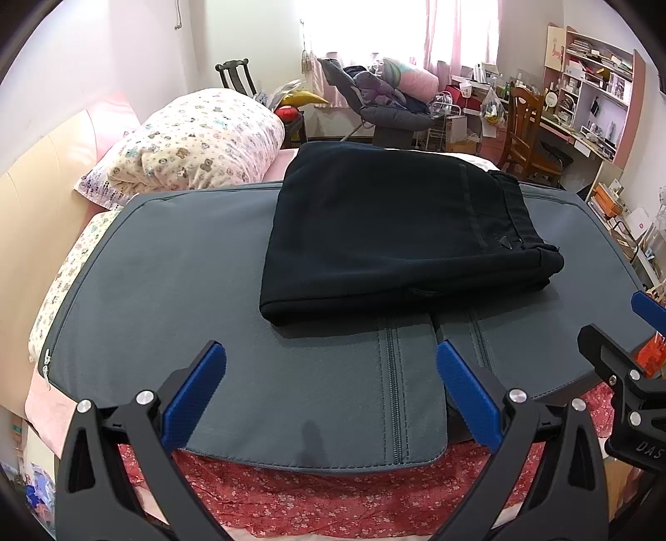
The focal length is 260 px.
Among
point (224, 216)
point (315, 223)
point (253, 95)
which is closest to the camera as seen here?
point (315, 223)

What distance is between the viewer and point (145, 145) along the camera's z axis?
541mm

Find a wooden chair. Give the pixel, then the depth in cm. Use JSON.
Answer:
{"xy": [525, 125], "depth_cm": 118.3}

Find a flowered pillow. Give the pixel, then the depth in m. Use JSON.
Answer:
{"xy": [196, 142], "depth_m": 0.596}

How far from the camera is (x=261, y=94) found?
1541 millimetres

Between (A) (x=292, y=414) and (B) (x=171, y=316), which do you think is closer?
(A) (x=292, y=414)

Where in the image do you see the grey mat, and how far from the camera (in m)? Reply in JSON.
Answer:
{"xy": [175, 266], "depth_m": 0.258}

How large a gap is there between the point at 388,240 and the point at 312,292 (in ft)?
0.30

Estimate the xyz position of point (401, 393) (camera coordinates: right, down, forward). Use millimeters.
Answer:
(52, 92, 173)

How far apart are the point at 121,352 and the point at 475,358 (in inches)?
13.56

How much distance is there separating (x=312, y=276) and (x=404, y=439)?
0.476ft

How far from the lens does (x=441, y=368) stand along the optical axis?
10.8 cm

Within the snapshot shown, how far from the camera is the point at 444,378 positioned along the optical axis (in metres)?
0.10

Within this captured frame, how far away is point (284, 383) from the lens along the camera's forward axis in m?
0.18

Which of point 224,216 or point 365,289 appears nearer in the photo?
point 365,289

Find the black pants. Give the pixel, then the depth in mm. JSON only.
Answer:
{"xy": [396, 233], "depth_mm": 239}

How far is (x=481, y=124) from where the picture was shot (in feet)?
5.17

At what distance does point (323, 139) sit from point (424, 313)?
2.40 metres

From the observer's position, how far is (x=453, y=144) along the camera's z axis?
66.37 inches

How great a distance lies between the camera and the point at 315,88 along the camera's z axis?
1790mm

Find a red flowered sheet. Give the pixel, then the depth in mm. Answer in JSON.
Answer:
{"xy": [316, 491], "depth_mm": 308}

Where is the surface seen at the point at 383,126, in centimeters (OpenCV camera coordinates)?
(31.6, -90.5, 137.3)
